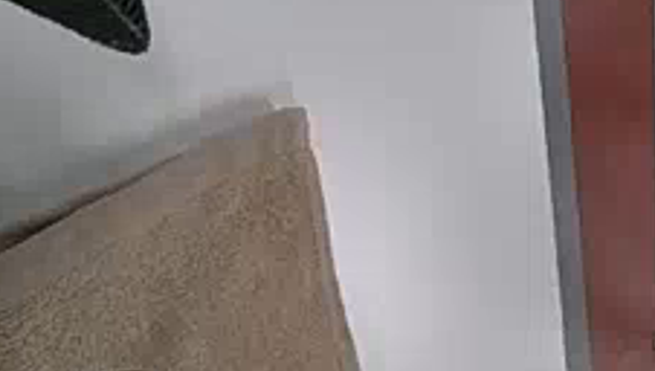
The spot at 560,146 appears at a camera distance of 216 centimeters.
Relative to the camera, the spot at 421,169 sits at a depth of 37 centimeters.
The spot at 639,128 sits 265 centimeters from the camera.
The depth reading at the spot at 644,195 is 282 centimeters.
